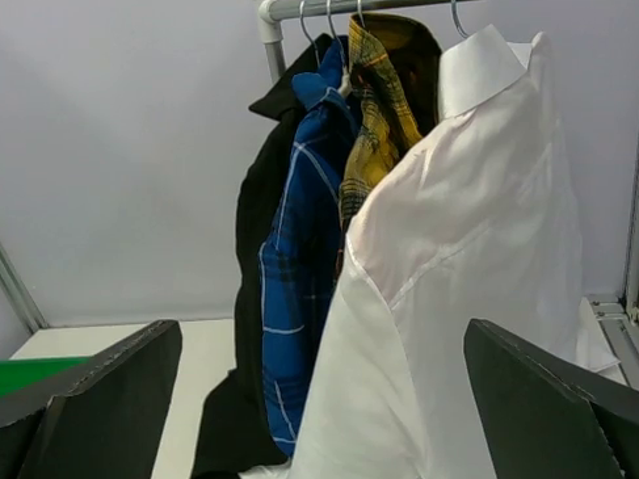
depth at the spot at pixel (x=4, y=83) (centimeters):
88.6
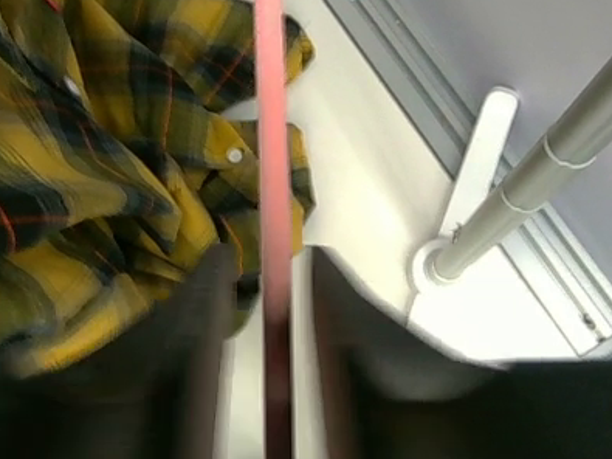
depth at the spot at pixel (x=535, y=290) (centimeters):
56.3
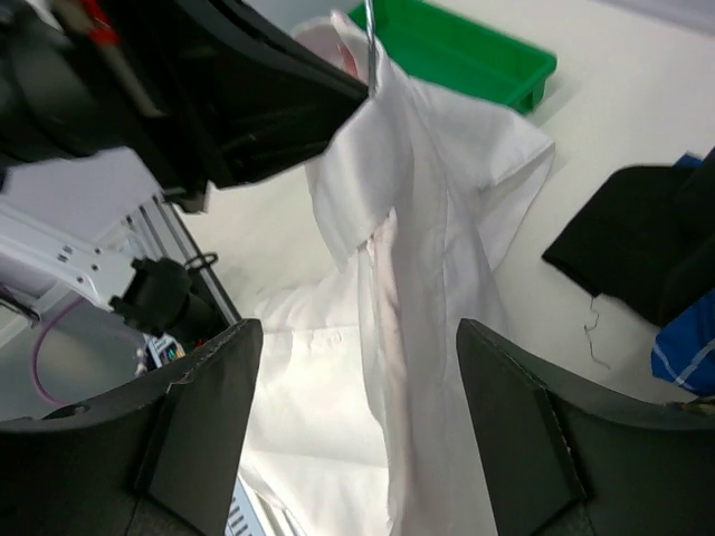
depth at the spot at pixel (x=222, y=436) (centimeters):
11.2
